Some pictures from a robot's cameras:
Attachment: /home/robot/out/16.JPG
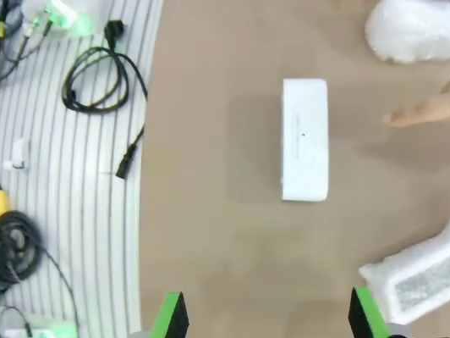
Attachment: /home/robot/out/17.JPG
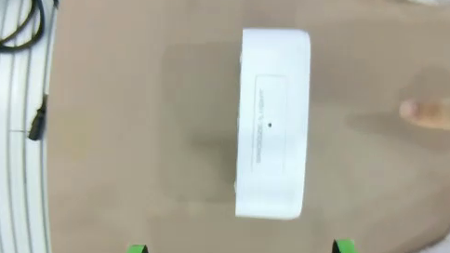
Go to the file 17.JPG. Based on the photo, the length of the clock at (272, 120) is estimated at 132 millimetres.
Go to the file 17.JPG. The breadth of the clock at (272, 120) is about 47 millimetres.
